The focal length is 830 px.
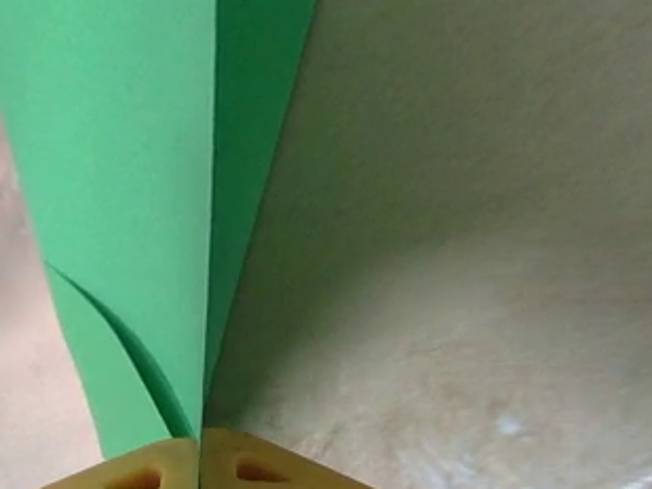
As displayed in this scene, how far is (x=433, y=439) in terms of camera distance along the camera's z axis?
0.129 meters

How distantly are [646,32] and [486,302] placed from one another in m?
0.040

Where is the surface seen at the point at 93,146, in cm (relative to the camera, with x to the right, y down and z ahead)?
(-4.4, -1.9, 15.3)

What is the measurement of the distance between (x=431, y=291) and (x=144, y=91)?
0.059 meters

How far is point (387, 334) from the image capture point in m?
0.129

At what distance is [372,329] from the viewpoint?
0.429 ft

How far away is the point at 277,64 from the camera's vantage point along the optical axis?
12.5 cm

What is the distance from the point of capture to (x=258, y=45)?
0.124 m

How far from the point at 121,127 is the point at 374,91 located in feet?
0.173

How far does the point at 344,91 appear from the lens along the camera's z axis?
120 mm

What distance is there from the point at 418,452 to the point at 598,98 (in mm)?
62

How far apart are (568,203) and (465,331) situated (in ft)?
0.083

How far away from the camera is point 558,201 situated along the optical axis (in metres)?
0.103

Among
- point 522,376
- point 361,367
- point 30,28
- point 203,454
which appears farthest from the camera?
point 30,28

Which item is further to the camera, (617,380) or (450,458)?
(450,458)

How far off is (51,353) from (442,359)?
5.11 inches

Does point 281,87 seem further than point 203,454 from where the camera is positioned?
Yes

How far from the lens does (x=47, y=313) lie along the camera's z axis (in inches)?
8.33

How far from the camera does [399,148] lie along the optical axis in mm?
116

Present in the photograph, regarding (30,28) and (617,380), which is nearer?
(617,380)

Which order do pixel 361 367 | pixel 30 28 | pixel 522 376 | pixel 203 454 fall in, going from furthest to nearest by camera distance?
pixel 30 28, pixel 361 367, pixel 522 376, pixel 203 454

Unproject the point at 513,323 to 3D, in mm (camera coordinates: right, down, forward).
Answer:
(24, 10, 113)

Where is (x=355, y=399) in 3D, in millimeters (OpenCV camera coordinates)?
(4, 25, 138)
